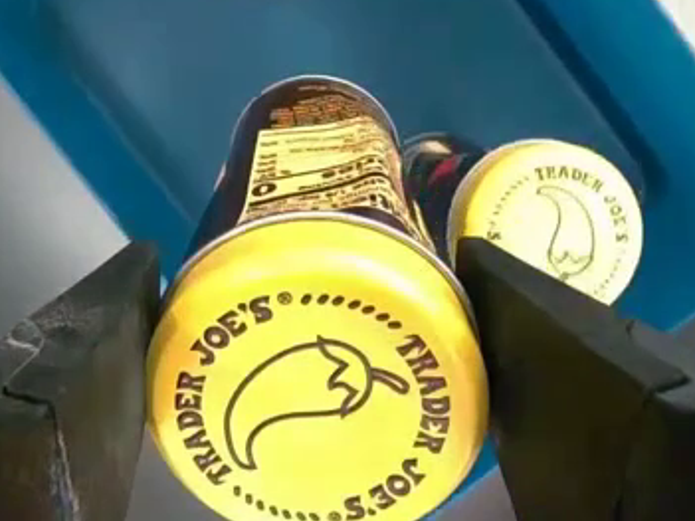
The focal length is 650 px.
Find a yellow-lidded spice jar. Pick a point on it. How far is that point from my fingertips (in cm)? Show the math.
Where the fingertips would meet: at (322, 277), depth ≈ 10.9 cm
Yellow-lidded spice jar: at (317, 367), depth ≈ 8.5 cm
Ahead = object depth − fingertip depth = 8.5 − 10.9 = -2.4 cm
Right of the fingertips ≈ -0.3 cm
Down from the fingertips ≈ 0.8 cm
Straight-line distance = √(ahead² + right² + down²) = √((-2.4)² + (-0.3)² + 0.8²) = 2.5 cm
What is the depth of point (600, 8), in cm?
23.7
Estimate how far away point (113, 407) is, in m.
0.077
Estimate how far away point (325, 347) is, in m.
0.084
